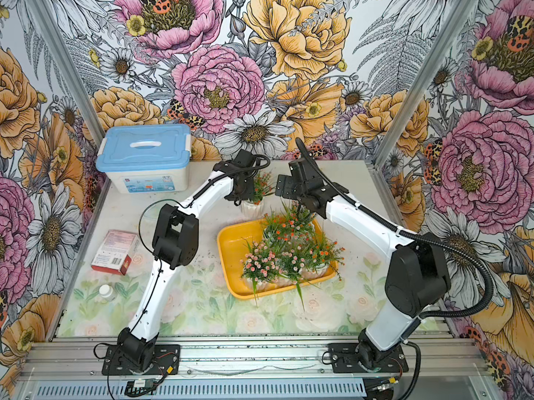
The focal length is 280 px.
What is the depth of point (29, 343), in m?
0.774
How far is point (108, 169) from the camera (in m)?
0.977
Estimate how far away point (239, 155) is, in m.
0.846
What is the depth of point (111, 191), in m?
1.140
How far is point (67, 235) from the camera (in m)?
0.948
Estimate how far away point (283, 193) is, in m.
0.822
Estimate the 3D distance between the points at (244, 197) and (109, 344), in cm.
56.4
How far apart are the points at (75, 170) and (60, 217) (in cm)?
17.3
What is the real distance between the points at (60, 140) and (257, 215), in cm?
71.3
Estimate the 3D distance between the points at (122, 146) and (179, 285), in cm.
55.1
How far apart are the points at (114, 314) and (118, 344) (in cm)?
19.1
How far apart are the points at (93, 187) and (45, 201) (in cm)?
30.1
